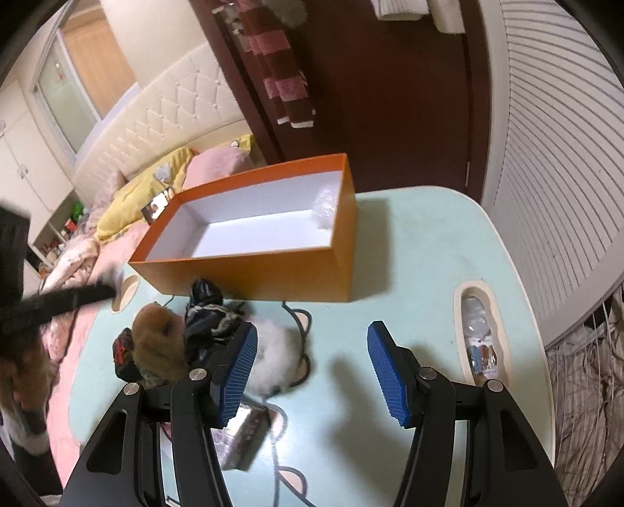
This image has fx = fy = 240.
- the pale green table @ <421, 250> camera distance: 8 in
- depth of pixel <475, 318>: 6 in
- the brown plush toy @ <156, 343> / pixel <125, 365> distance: 2 in
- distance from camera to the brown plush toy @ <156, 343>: 7 in
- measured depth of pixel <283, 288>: 8 in
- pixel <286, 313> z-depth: 8 in
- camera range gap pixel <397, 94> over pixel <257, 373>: 16 in
